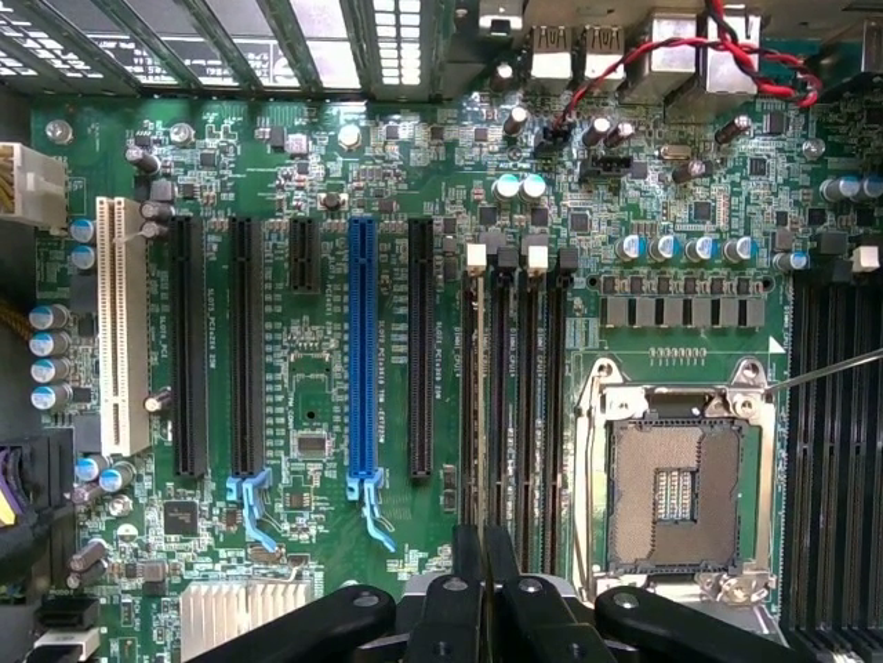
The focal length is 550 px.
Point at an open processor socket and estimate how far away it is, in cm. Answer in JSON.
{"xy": [679, 484], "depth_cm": 20.5}
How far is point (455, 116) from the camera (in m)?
0.197
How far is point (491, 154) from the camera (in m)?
0.198
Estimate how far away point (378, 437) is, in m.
0.201
